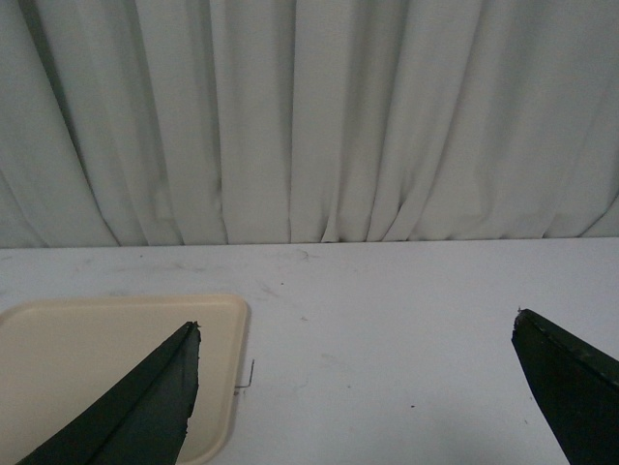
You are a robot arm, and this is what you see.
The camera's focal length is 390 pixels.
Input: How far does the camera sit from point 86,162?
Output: 54 centimetres
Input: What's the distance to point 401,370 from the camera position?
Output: 41 centimetres
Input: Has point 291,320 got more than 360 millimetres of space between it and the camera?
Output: yes
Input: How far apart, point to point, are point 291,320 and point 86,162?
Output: 36 centimetres
